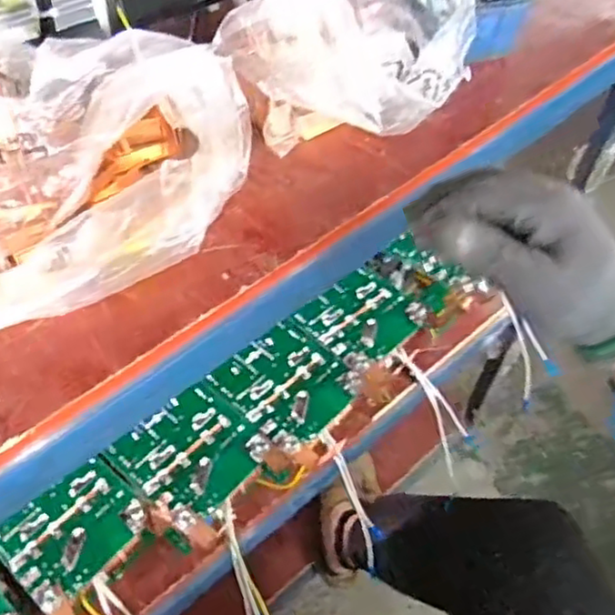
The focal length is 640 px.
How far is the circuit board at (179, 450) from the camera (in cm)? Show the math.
Opposite edges: (231, 406), (146, 496)
Physical span ≈ 12.4 cm
Span in the image = √((231 − 146)² + (496 − 406)²) = 124 px
Depth = focal length × physical span ÷ span in the image = 640 × 12.4 ÷ 124 = 64.0 cm
